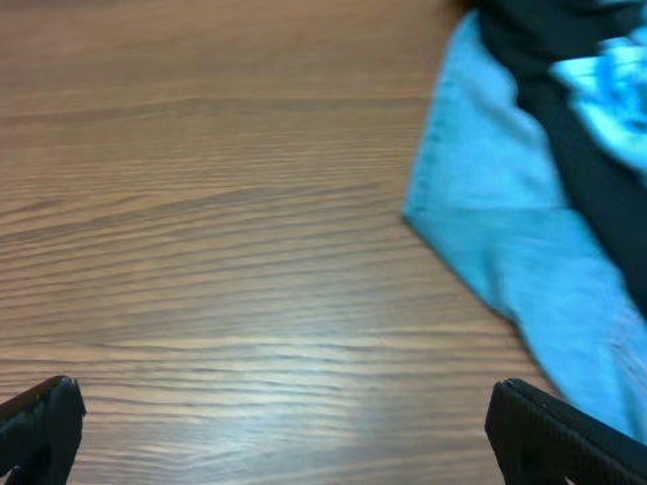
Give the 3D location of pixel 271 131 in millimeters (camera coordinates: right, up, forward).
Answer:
(-45, 96, 375)

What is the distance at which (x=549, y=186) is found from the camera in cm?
34.2

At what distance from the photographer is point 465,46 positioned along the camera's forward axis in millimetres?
402

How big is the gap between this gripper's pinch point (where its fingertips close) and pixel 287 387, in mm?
203

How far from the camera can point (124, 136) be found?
1.209ft

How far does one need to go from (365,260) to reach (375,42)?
22.9 cm

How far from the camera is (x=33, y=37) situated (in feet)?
1.37

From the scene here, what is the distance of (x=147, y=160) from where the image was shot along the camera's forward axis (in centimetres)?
35.8

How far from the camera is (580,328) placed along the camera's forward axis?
0.30 m

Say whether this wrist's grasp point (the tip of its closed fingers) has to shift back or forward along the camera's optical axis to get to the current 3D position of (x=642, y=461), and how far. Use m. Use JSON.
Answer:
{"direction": "back", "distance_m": 0.031}

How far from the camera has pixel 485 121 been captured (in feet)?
1.22

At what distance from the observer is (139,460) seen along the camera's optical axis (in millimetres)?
264

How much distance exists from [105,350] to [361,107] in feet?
0.94

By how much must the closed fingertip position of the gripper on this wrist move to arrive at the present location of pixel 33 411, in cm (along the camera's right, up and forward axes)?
(-4.3, 0.4, -2.2)

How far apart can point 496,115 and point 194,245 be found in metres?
0.27

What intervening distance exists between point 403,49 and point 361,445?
34.7cm

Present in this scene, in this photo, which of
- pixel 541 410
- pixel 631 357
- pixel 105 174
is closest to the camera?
pixel 541 410

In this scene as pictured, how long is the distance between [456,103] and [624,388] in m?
0.24

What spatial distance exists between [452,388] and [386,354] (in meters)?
0.05

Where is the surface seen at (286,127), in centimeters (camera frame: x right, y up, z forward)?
(-3.3, 10.0, 37.8)

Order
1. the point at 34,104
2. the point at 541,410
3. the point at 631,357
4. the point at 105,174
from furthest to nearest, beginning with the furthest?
the point at 34,104 > the point at 105,174 > the point at 631,357 > the point at 541,410

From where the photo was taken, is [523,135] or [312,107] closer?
[523,135]

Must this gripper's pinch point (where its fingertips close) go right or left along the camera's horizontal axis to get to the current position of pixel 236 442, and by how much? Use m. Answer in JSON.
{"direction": "left", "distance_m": 0.046}

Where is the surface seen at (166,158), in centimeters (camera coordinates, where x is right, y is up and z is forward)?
(-13.3, 7.2, 36.0)

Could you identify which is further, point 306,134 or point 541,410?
point 306,134

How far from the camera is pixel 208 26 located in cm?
42.9

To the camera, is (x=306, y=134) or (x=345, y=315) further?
(x=306, y=134)
